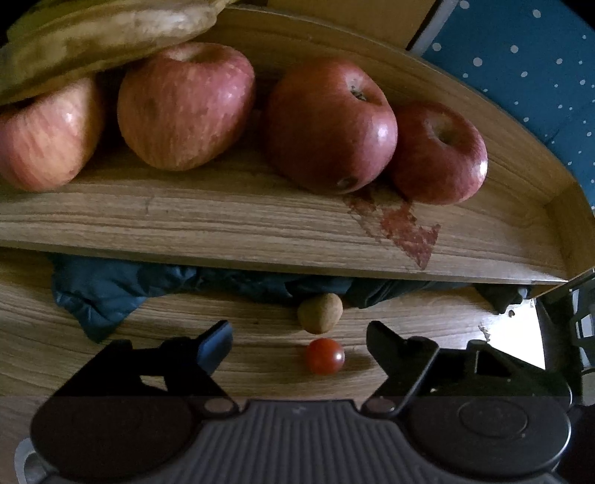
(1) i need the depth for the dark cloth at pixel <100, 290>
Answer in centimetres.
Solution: 12.5 centimetres
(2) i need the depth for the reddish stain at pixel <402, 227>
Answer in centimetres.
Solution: 15.4 centimetres
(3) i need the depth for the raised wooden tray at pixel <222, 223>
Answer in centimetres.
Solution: 12.3 centimetres
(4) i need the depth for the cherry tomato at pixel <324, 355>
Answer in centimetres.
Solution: 16.0 centimetres
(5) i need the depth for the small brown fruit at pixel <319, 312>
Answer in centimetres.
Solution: 16.5 centimetres
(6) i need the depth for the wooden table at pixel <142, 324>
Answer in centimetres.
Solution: 15.1 centimetres
